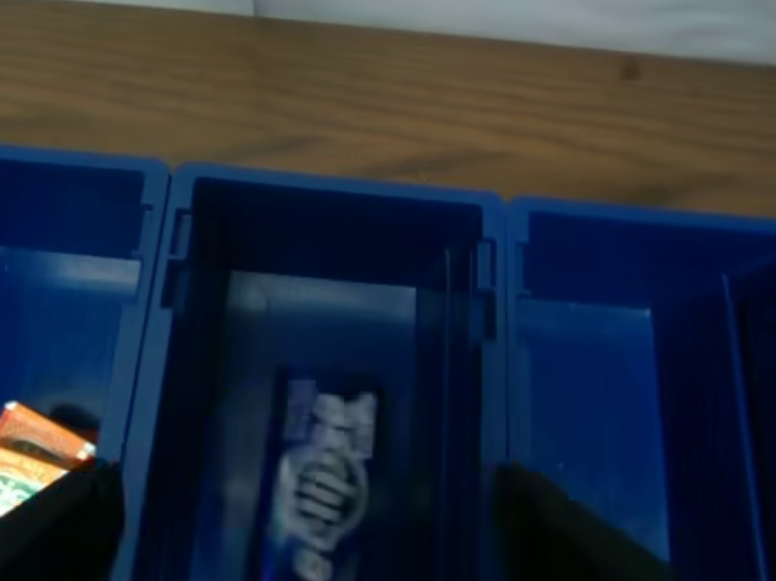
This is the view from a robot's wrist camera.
[request] How far past the fingertips, in the pointing direction, is the blue candy seen at 320,450? Round it.
[reply] 3 in.
